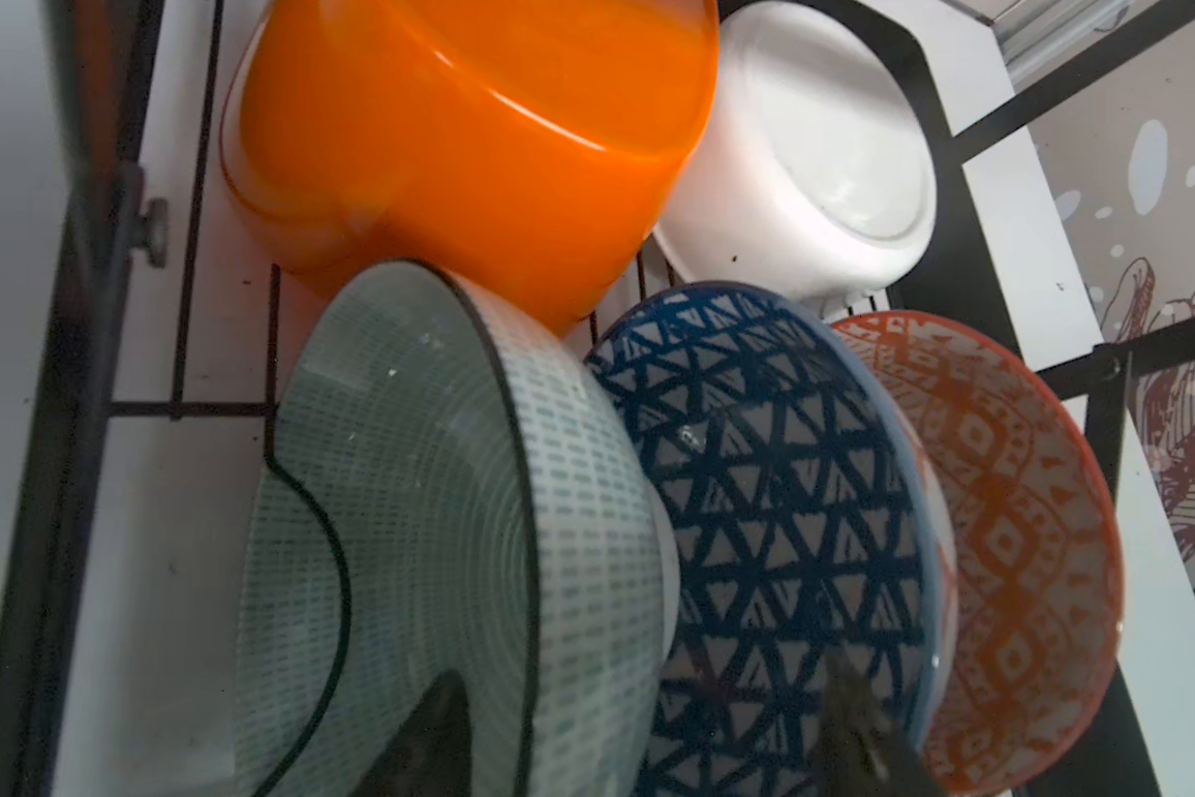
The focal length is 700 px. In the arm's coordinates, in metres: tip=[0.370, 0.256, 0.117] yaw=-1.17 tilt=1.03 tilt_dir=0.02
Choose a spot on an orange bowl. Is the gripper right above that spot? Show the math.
Orange bowl: at (481, 51)
Spot straight below the gripper: (644, 702)
Offset right in the picture ≈ -0.030 m
Offset up in the picture ≈ 0.100 m
Picture right, in the arm's axes = (cos(yaw), sin(yaw)) = (cos(-1.17), sin(-1.17)) = (0.390, -0.921)
Picture up, in the arm's axes = (-sin(yaw), cos(yaw)) = (0.921, 0.390)
Move = offset right × picture right + offset up × picture up = -0.030 × (0.390, -0.921) + 0.100 × (0.921, 0.390) = (0.080, 0.067) m
New position = tip + move = (0.370, 0.256) + (0.080, 0.067) = (0.450, 0.323) m
Distance to move = √(0.080² + 0.067²) = 0.104 m
Lined up (within 0.02 m)? 0.104 ≥ 0.02, so no
